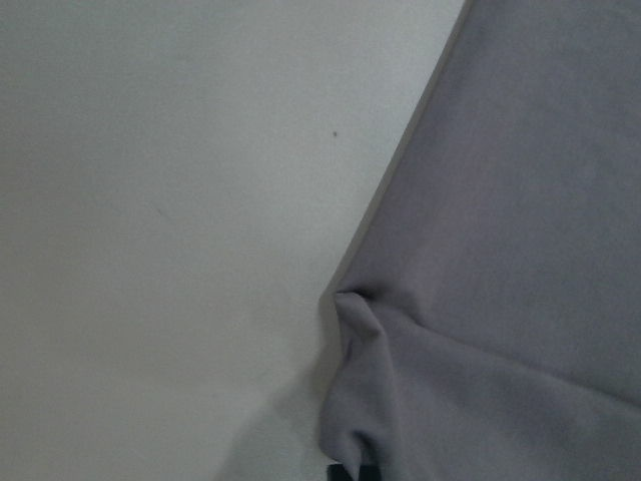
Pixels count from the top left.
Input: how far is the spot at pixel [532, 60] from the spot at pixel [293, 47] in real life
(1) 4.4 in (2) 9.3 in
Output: (1) 4.4 in
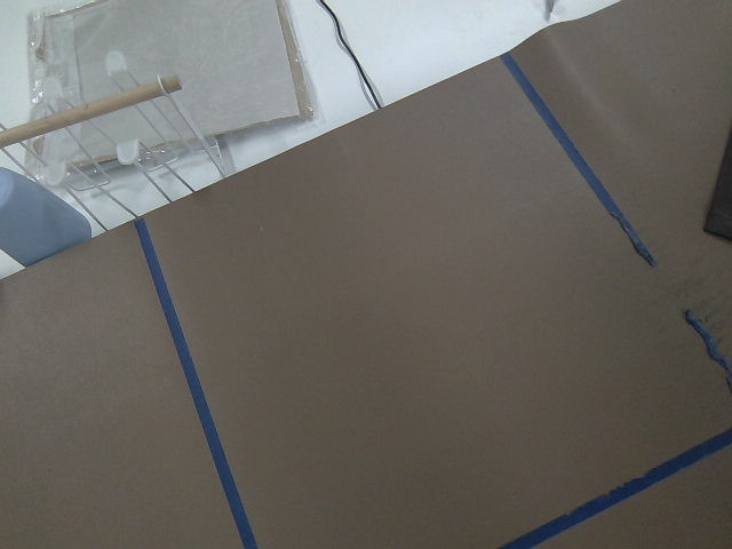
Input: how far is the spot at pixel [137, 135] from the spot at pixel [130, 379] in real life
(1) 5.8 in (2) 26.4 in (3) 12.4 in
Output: (3) 12.4 in
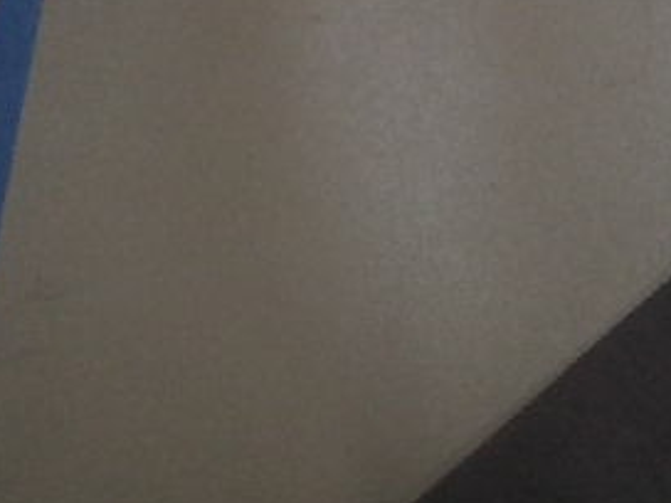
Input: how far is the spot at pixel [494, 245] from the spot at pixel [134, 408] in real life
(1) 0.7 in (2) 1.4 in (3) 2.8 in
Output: (3) 2.8 in
